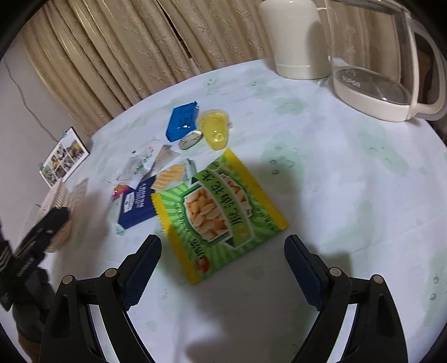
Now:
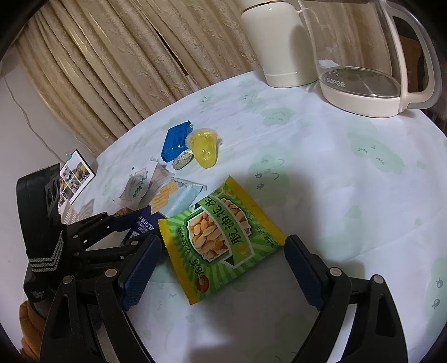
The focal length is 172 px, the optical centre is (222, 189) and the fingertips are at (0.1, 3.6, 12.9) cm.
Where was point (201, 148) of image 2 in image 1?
[212, 129]
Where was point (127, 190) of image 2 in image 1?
[127, 169]
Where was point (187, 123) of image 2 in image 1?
[193, 104]
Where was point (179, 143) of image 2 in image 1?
[185, 123]
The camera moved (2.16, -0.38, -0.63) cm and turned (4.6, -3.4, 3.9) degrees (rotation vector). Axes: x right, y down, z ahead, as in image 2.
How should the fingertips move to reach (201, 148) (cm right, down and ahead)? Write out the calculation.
Same point in image 1: (212, 129)
Lens distortion: small
Corrected for the turn = (212, 129) rotated by (-4.6, 3.4, -3.9) degrees = (219, 145)
Shift in x = 219 - 201 = 18 px
Pixels from centre = 219 - 222 = -3 px
Depth = (focal length × move right - pixels from centre × move ahead) / shift = (172 × 2.16 - (-3) × (-0.63)) / 18 = (371.52 - 1.89) / 18 = 369.63 / 18 = 20.5 cm
Right of the camera = (x - centre x) × depth / focal length = (201 - 222) × 20.5 / 172 = -2.5 cm
Down from the camera = (y - centre y) × depth / focal length = (148 - 189) × 20.5 / 172 = -4.9 cm
From the fingertips = (right, down, depth) - fingertips = (-2.5, -4.9, 20.5) - (0.1, 3.6, 12.9) = (-2.6, -8.5, 7.6) cm
If I closed now, would that point be between the fingertips? no
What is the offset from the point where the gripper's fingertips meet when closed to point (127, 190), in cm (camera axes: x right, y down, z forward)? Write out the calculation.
Same point in image 1: (127, 169)
Lens distortion: large, but it has little effect on this depth
Corrected for the turn = (127, 169) rotated by (-4.6, 3.4, -3.9) degrees = (140, 189)
Shift in x = 140 - 127 = 13 px
Pixels from centre = 140 - 222 = -82 px
Depth = (focal length × move right - pixels from centre × move ahead) / shift = (172 × 2.16 - (-82) × (-0.63)) / 13 = (371.52 - 51.66) / 13 = 319.86 / 13 = 24.6 cm
Right of the camera ≈ -15.2 cm
Down from the camera ≈ 0.2 cm
From the fingertips = (right, down, depth) - fingertips = (-15.2, 0.2, 24.6) - (0.1, 3.6, 12.9) = (-15.3, -3.4, 11.7) cm
If I closed now, would that point be between the fingertips? no
